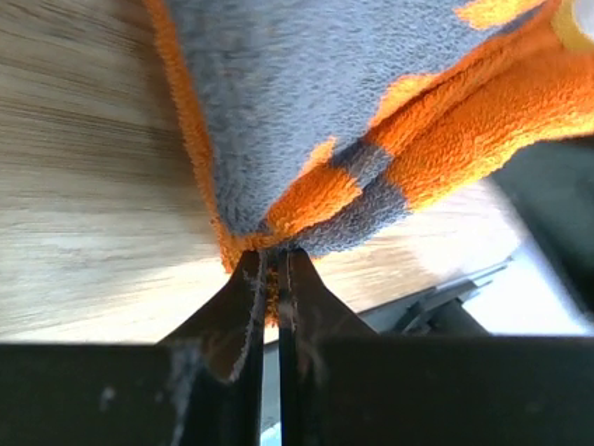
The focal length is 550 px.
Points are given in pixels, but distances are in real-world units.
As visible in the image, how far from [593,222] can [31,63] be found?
157mm

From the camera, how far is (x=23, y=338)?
117 mm

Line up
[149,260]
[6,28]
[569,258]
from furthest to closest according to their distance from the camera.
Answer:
[569,258], [149,260], [6,28]

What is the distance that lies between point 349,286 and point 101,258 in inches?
6.89

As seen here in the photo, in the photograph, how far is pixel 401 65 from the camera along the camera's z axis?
117mm

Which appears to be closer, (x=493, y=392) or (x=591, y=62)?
(x=493, y=392)

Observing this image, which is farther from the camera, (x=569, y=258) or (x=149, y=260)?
(x=569, y=258)

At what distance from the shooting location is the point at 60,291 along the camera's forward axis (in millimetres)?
114

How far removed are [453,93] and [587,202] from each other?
0.194 ft

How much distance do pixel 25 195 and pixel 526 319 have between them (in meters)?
0.811

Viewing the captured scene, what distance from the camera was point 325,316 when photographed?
93 millimetres

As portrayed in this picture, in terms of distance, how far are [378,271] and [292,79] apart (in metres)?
0.207

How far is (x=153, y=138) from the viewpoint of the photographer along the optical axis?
0.322ft

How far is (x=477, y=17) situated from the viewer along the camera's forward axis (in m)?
0.120

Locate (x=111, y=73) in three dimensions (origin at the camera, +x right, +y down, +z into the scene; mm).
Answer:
(-28, -23, 81)

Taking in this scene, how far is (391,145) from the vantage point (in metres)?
0.134

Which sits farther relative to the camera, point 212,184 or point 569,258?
point 569,258

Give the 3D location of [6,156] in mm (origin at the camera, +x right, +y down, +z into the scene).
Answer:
(-43, -10, 80)

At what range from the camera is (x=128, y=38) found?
78 mm

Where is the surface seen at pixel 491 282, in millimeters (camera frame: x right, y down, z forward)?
(260, 79, 749)

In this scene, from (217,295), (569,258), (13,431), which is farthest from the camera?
(569,258)

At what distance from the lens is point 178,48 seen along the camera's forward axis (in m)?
0.083
